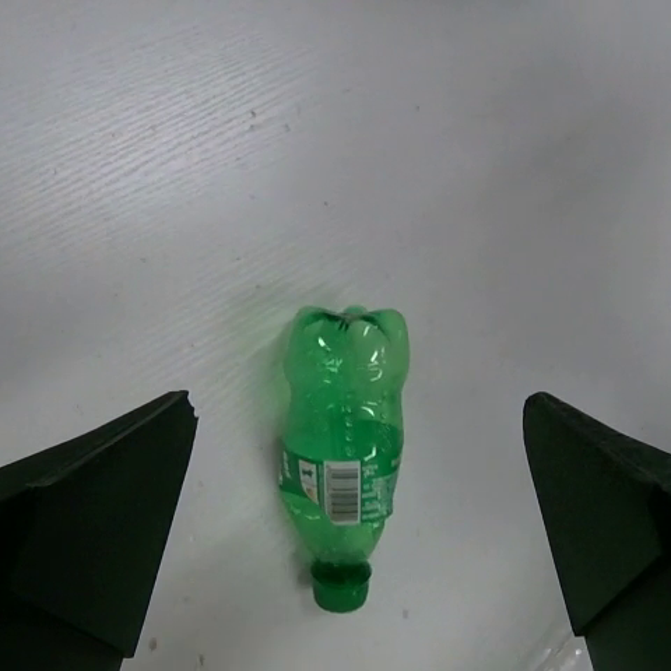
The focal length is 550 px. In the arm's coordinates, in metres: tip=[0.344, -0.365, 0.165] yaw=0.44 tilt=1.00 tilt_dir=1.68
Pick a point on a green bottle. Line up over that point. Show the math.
Green bottle: at (348, 357)
Where the gripper would land: (237, 383)
Offset right in the image ~ 0.041 m
Offset up in the image ~ 0.013 m
Image right, in the arm's axes = (cos(yaw), sin(yaw)) = (cos(0.44), sin(0.44)) = (0.905, 0.426)
Image up, in the arm's axes = (-sin(yaw), cos(yaw)) = (-0.426, 0.905)
Move = offset right * image right + offset up * image up = 0.041 * (0.905, 0.426) + 0.013 * (-0.426, 0.905) = (0.032, 0.029) m
Goal = tip + move = (0.344, -0.365) + (0.032, 0.029) = (0.376, -0.336) m
Length of the move = sqrt(0.032**2 + 0.029**2) = 0.043 m
Lined up to begin with (within 0.02 m)? 0.043 >= 0.02, so no
